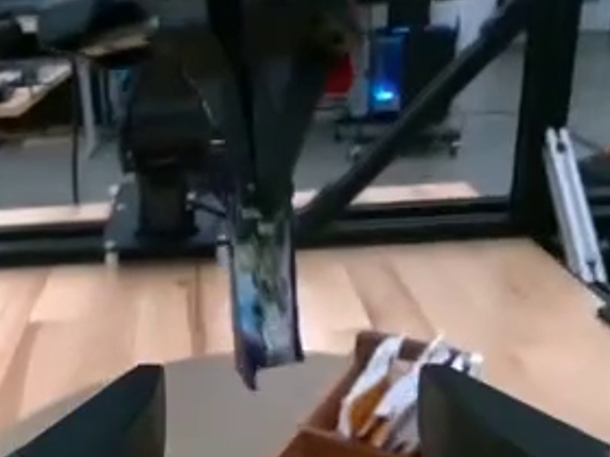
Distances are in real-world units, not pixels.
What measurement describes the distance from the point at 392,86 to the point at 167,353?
3.522 metres

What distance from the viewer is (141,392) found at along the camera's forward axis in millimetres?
91

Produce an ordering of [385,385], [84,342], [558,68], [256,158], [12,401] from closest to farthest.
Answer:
[256,158]
[385,385]
[12,401]
[84,342]
[558,68]

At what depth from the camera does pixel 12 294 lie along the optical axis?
61.4 cm

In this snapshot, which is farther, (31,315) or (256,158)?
(31,315)

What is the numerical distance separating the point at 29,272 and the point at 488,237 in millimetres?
458

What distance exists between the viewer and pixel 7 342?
0.534m

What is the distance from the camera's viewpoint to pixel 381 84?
3903 millimetres

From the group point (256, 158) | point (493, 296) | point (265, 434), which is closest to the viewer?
point (256, 158)

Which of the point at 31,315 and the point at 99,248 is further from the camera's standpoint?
the point at 99,248

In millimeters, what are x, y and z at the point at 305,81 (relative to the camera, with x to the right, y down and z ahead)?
(-1, -57, 281)

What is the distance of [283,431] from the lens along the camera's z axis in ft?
1.412

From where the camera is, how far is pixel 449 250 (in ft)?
2.322

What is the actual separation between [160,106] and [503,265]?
13.57 inches

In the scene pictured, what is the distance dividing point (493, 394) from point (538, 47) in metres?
0.633

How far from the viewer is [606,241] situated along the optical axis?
2.430ft

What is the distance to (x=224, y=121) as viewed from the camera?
10.77 inches

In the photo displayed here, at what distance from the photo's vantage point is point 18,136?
3.842 meters

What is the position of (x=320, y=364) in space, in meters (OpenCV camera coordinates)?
(0.010, 0.097, 0.503)

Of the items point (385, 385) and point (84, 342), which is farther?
point (84, 342)

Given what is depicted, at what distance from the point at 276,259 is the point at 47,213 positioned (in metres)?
0.610

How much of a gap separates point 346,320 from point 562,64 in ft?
1.031

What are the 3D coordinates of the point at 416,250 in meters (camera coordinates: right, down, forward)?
(0.107, 0.022, 0.707)
